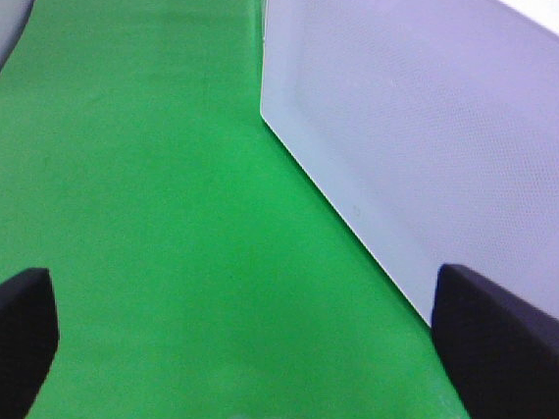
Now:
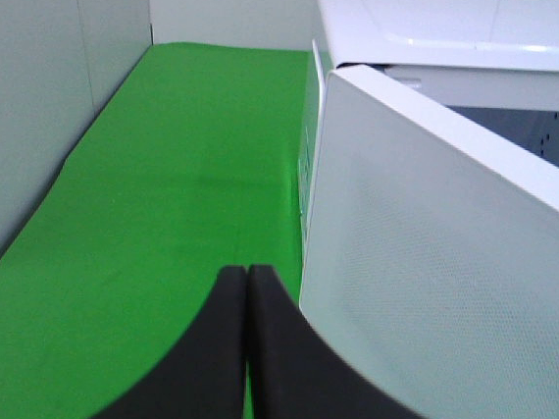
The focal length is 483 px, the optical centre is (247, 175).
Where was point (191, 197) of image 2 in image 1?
[161, 31]
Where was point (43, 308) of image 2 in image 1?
[36, 126]
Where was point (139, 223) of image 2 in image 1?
[114, 55]
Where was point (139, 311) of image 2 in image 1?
[122, 125]
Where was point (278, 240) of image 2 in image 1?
[242, 65]
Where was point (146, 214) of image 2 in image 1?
[119, 47]
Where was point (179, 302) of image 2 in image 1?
[157, 117]
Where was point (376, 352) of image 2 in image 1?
[319, 131]
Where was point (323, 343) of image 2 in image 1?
on the gripper
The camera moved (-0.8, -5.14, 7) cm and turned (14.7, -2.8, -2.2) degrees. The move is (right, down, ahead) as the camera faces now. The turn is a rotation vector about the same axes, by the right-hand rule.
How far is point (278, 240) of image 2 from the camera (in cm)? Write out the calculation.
Same point in image 1: (242, 65)
Lens distortion: small
Without the rotation = (242, 65) rotated by (-14.7, 2.8, 2.2) degrees = (267, 191)
Parallax in y = 191 − 240 = -49 px
Pixels from centre = 191 − 175 = 16 px
Depth = (focal length × move down − pixels from centre × move ahead) ÷ parallax = (483 × (-5.14) − 16 × 7) ÷ (-49) = (-2482.62 − 112) ÷ (-49) = -2594.62 ÷ (-49) = 53.0 cm
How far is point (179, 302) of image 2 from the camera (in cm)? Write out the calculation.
Same point in image 1: (157, 117)
Lens distortion: small
Without the rotation = (157, 117) rotated by (-14.7, 2.8, 2.2) degrees = (181, 239)
Parallax in y = 239 − 302 = -63 px
Pixels from centre = 239 − 175 = 64 px
Depth = (focal length × move down − pixels from centre × move ahead) ÷ parallax = (483 × (-5.14) − 64 × 7) ÷ (-63) = (-2482.62 − 448) ÷ (-63) = -2930.62 ÷ (-63) = 46.5 cm
